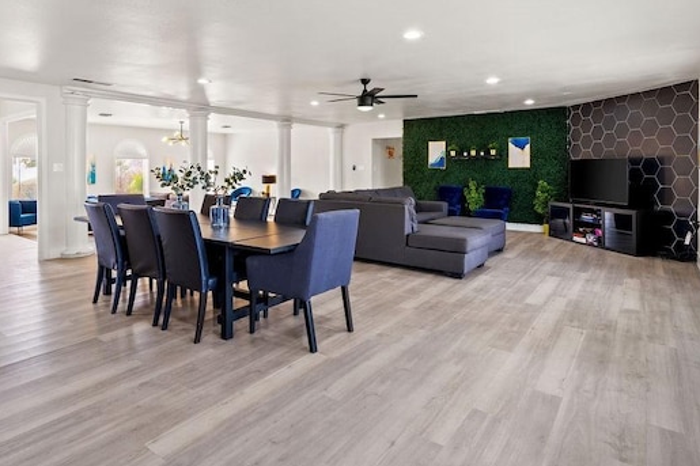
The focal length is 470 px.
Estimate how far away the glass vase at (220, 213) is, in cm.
414.1
